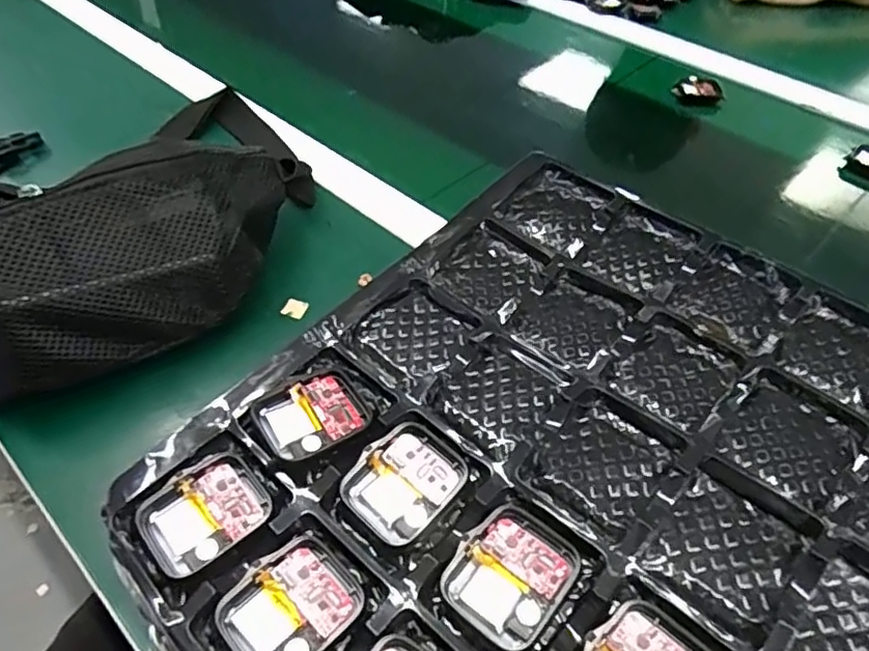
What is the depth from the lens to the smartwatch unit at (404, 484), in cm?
24.2
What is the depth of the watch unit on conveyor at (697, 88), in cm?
67.7
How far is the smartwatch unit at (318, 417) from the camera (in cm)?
25.7
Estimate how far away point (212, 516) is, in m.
0.23
